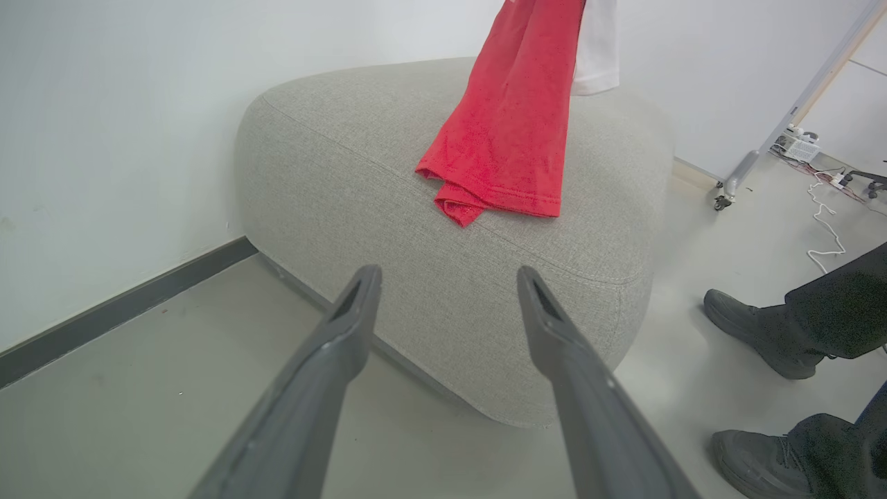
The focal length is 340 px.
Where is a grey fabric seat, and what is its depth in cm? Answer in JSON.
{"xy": [340, 127], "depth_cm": 38.4}
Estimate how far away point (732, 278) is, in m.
1.015
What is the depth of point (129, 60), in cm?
34.7
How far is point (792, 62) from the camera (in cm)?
117.6
